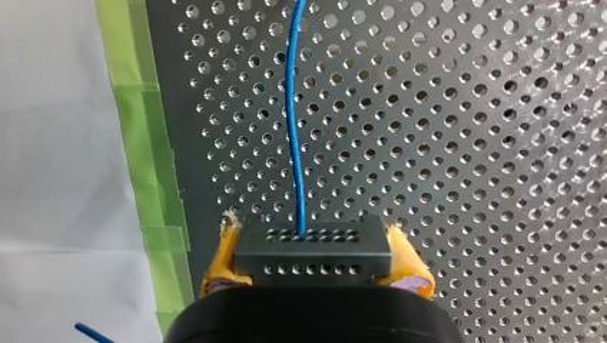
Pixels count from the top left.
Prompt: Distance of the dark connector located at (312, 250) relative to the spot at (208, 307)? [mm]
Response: 35 mm

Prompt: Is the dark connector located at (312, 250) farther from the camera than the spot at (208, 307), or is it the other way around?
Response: the dark connector located at (312, 250)

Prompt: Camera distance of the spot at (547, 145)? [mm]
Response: 315 mm

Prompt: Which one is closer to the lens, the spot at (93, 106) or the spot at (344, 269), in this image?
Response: the spot at (344, 269)

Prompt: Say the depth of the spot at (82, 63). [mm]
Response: 348 mm

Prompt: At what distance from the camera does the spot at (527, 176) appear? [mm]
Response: 326 mm

